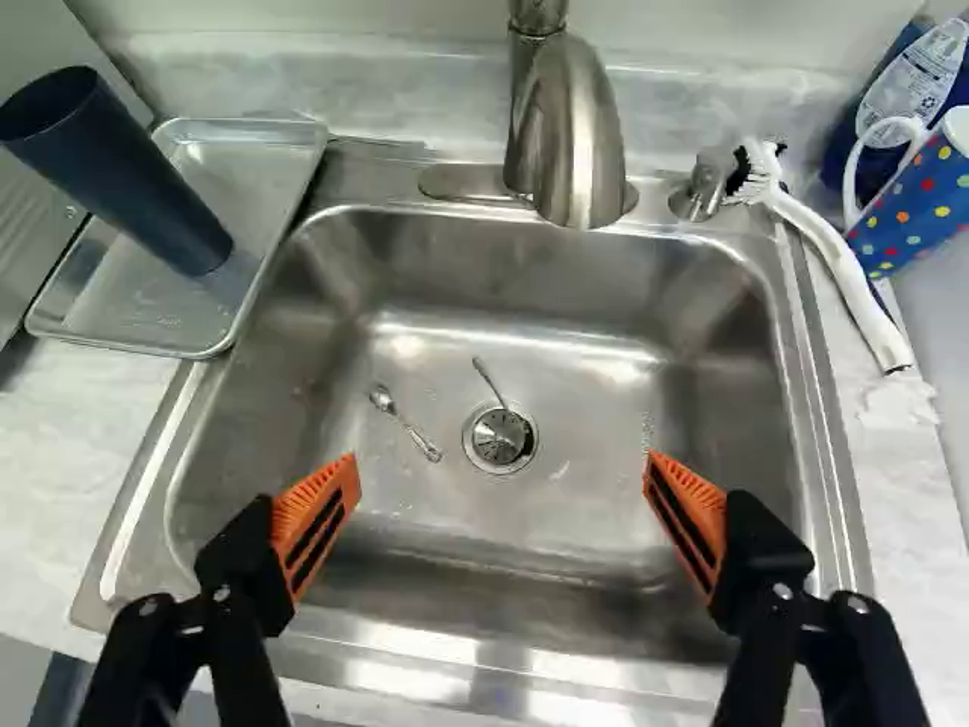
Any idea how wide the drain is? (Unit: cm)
I'd put it at 11.2 centimetres.
